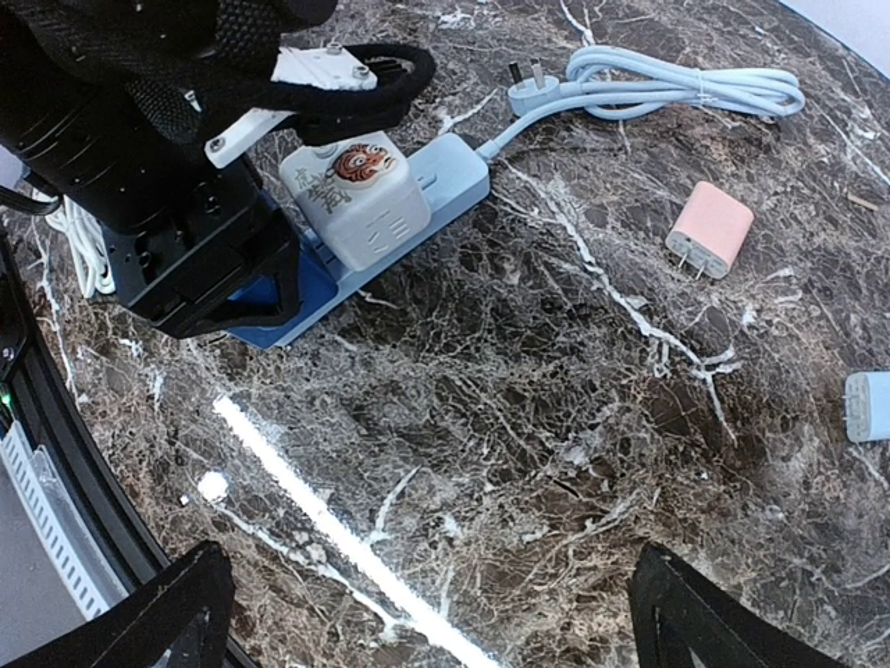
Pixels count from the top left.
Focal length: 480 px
Is the strip of image to the left of the pink plug wider than the strip to its right? Yes.
If the pink plug is handed over to where the pale blue power strip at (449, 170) sits, which way does it travel in the image, left or right? Left.
